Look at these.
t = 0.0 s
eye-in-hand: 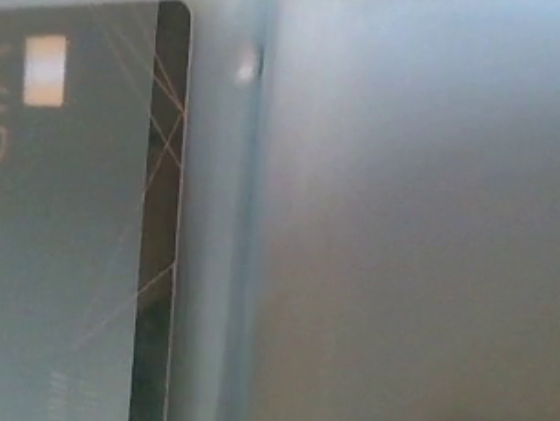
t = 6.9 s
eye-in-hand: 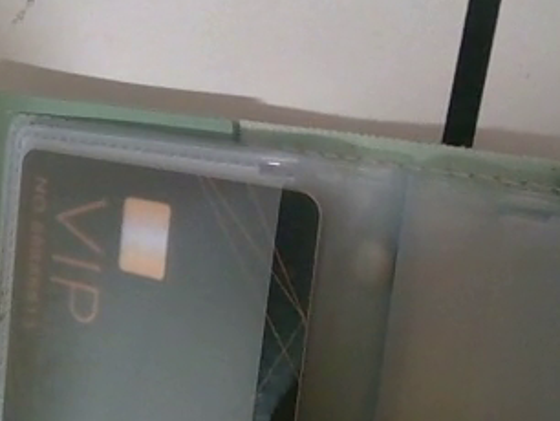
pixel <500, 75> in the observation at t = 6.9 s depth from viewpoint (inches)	3.5
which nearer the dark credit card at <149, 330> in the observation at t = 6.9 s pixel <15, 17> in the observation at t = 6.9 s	dark credit card at <149, 330> in the observation at t = 6.9 s
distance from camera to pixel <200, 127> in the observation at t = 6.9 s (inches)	4.3
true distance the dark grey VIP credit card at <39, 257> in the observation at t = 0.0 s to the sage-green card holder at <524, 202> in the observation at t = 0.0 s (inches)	3.1
